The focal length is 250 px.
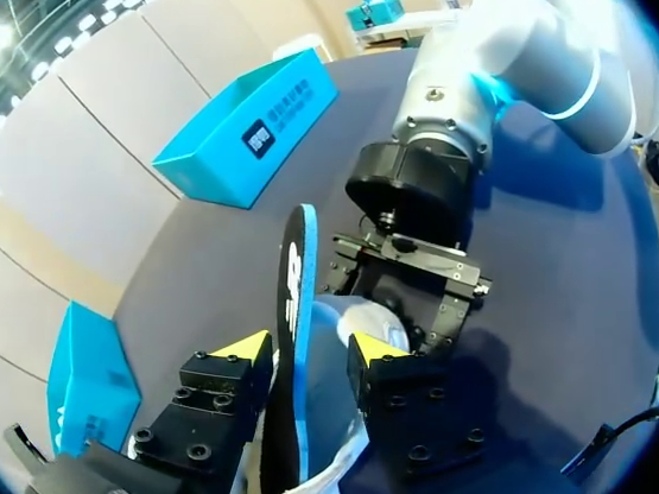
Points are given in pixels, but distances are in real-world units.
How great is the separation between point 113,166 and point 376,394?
6.117ft

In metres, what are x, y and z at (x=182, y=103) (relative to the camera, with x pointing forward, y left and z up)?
(1.413, 1.085, 1.068)

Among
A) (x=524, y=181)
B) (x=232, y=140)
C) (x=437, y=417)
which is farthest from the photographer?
(x=232, y=140)

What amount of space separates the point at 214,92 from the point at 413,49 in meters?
1.71

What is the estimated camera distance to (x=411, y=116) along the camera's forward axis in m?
0.17

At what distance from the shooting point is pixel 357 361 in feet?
0.30

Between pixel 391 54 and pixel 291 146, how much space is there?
48.3 centimetres

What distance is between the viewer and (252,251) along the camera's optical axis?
0.35m

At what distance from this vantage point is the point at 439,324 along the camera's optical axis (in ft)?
0.50

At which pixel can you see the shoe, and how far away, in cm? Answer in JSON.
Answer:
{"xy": [375, 321], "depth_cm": 12.6}

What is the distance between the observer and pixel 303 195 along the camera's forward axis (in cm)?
37.2

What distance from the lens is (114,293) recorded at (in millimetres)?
1305

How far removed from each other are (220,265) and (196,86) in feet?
6.13

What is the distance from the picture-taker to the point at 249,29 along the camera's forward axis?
5.077ft

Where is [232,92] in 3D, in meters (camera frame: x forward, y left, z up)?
(0.582, 0.273, 0.445)

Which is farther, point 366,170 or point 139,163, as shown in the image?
point 139,163

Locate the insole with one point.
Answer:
(296,340)

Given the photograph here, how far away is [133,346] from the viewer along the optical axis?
36.7 centimetres

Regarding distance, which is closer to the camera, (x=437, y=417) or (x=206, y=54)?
(x=437, y=417)
